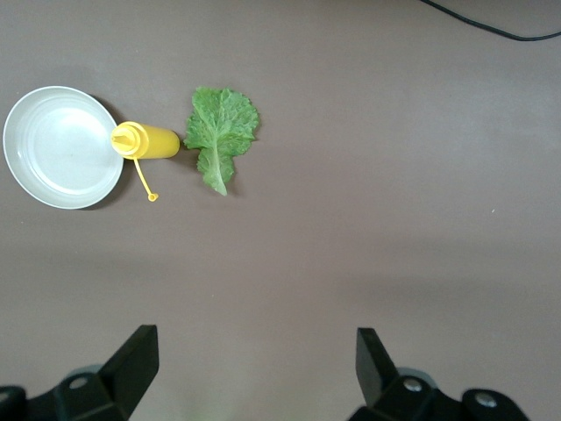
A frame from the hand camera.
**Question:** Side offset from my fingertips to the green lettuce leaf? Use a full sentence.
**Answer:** Centering the tool tip on the green lettuce leaf calls for a sideways translation of 82 millimeters left.

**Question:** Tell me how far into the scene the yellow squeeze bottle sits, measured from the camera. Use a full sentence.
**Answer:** In this image, the depth of the yellow squeeze bottle is roughly 423 millimeters.

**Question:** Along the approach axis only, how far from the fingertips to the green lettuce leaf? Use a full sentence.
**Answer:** The green lettuce leaf lies ahead of the gripper tips, along the gripper axis, by 405 millimeters.

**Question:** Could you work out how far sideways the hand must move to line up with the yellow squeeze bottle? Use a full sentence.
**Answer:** Seen from the wrist camera, the yellow squeeze bottle is offset from the fingertips by 171 millimeters left.

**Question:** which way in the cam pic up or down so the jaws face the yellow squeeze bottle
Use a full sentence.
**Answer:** In the wrist camera frame, the gripper points at the yellow squeeze bottle by going up.

